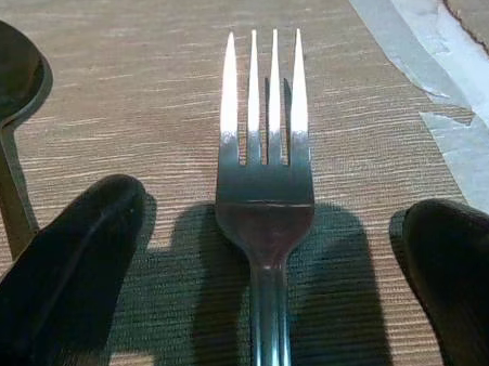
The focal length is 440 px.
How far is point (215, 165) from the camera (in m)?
0.129
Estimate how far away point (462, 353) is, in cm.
7.6
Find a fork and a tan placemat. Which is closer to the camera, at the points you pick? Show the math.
Fork: pixel (264, 203), depth: about 11.2 cm
Tan placemat: pixel (131, 11), depth: about 19.9 cm
Compare the depths: 11.2 < 19.9
Closer: fork
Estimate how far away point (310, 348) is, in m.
0.093
